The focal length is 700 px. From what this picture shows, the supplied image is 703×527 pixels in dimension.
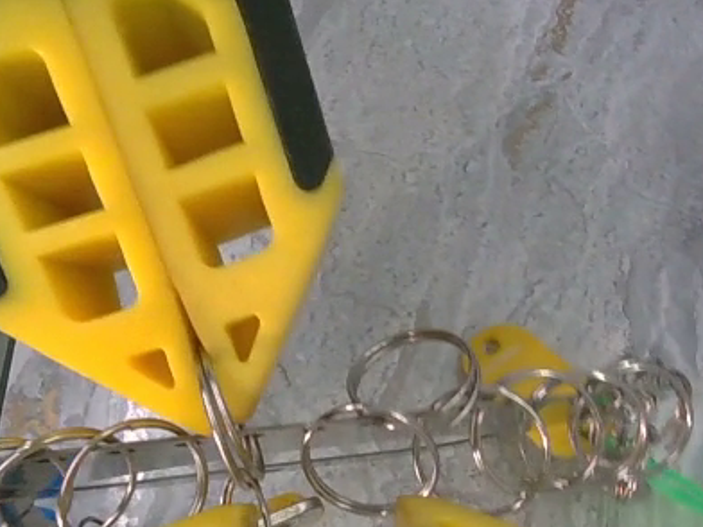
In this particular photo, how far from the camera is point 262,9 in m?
0.09

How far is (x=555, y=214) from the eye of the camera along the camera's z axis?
23.0 centimetres

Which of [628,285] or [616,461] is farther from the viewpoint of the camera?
[628,285]

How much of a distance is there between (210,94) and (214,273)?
0.077 ft

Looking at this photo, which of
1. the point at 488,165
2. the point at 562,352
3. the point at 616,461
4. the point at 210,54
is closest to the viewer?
the point at 210,54

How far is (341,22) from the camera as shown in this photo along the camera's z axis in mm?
276

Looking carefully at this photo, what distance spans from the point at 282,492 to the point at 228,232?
0.11m

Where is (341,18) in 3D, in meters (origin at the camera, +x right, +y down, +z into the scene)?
(-0.004, -0.097, 0.277)

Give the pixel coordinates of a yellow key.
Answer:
(520, 359)

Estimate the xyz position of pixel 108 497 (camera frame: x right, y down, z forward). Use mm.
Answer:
(-69, 67, 196)

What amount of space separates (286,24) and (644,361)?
0.16 m

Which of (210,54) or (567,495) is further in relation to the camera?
(567,495)

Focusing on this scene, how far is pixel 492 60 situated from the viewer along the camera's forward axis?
262 mm

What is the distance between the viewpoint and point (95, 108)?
0.09 metres

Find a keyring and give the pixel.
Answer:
(363, 457)

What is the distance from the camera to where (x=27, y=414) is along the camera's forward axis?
0.689ft

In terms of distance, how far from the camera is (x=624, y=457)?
0.19 metres

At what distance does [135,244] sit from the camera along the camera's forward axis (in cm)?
9.0

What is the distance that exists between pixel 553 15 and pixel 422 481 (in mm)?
183
